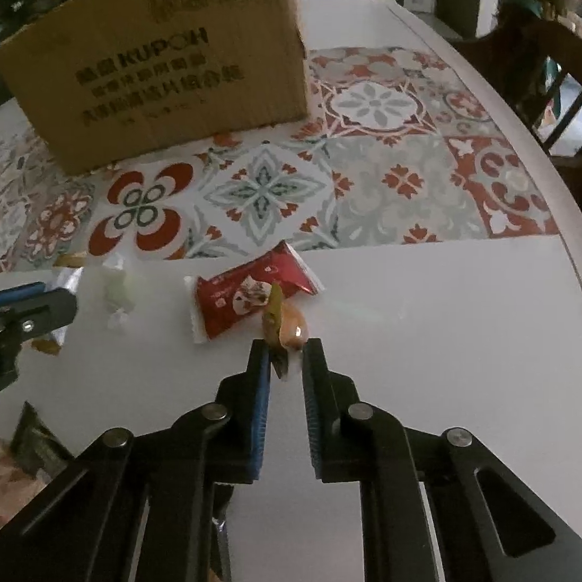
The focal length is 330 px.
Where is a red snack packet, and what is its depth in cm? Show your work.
Pixel: (226, 298)
Opposite edges: (191, 311), (304, 262)
Size in pixels = sqrt((304 - 191)^2 + (311 - 262)^2) = 123 px
True size: about 5.9 cm
Depth = focal length * true size / size in pixels = 330 * 5.9 / 123 = 15.8 cm
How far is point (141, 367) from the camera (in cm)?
15.0
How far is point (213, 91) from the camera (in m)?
0.206
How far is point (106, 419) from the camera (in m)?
0.136
